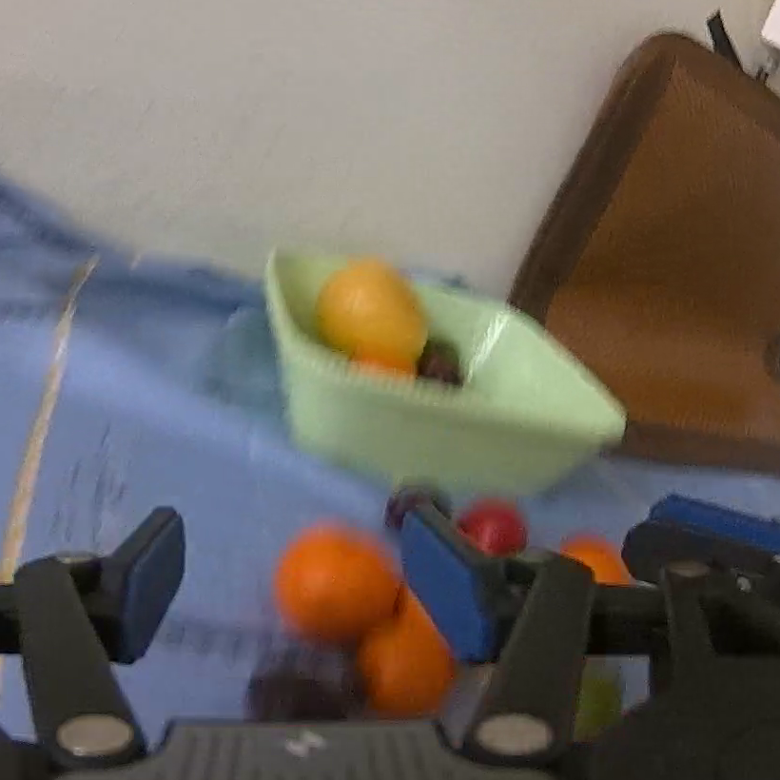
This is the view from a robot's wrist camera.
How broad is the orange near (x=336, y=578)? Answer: roughly 1.5in
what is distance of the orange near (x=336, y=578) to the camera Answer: The depth is 8.3in.
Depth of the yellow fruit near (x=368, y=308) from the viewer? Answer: I'd estimate 14.9in.
